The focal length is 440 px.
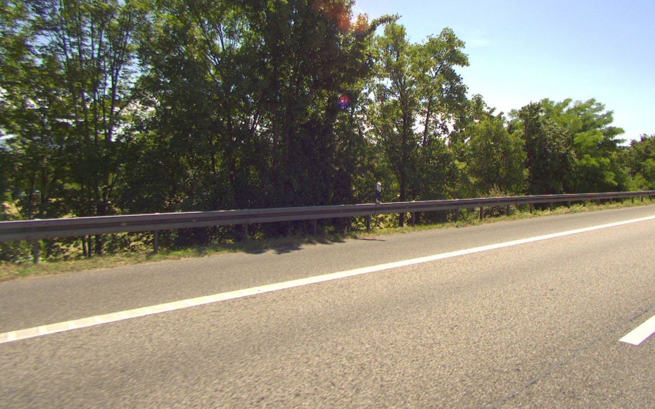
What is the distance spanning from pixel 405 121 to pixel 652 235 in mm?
10043

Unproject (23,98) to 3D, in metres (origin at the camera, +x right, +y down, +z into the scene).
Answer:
(-10.31, -3.48, 14.94)

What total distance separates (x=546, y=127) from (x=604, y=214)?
53.8 ft

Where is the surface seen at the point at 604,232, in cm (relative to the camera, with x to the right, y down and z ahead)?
(744, 72, 1189)

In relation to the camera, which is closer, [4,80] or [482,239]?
[482,239]

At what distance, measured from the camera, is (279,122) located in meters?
13.6

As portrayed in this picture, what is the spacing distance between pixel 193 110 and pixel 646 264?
10630 millimetres

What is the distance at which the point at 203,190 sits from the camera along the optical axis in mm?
14114

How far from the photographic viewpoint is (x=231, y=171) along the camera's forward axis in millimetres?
14252

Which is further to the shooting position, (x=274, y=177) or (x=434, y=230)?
(x=274, y=177)

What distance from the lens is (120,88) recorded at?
52.5 ft

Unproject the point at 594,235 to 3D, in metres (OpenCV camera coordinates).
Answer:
(6.70, 0.76, 11.09)

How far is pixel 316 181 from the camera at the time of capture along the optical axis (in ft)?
48.5

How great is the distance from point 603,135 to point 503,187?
48.1 ft

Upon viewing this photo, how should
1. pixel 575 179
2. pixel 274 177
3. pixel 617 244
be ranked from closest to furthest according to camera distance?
pixel 617 244
pixel 274 177
pixel 575 179

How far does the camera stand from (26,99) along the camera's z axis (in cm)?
1497

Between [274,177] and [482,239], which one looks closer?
[482,239]

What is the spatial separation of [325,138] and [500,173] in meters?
13.1

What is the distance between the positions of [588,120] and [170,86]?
3498 cm

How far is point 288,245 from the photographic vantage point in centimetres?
983

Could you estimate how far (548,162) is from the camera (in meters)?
30.1

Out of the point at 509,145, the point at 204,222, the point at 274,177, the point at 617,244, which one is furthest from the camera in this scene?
the point at 509,145

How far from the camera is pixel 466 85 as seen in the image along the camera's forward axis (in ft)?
67.0
